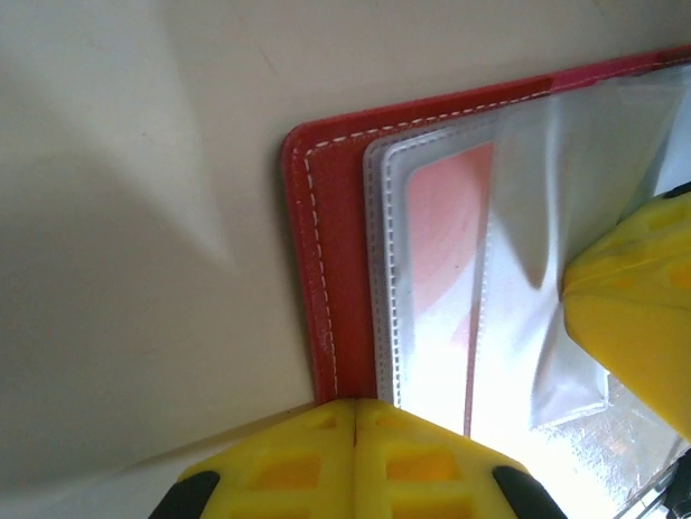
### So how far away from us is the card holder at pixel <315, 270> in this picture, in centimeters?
Approximately 7.4 cm

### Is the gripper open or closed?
The gripper is open, with a wide gap between its yellow fingers.

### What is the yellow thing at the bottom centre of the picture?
A gripper finger

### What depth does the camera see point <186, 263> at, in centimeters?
Approximately 6.5 cm

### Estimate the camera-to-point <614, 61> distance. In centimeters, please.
Approximately 9.9 cm

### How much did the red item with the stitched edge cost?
Can't tell from the photo

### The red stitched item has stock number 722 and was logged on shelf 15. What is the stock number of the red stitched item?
722

